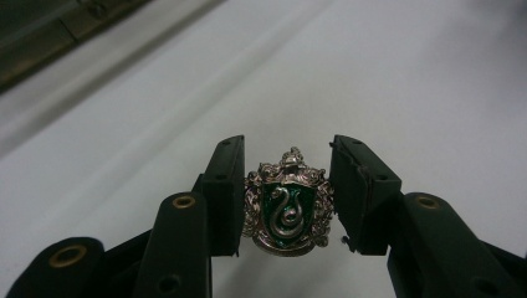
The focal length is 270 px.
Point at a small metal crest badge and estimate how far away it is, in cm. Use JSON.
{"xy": [287, 189], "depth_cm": 8.3}
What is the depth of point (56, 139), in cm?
16.4
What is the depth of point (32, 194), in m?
0.149
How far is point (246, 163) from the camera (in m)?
0.157
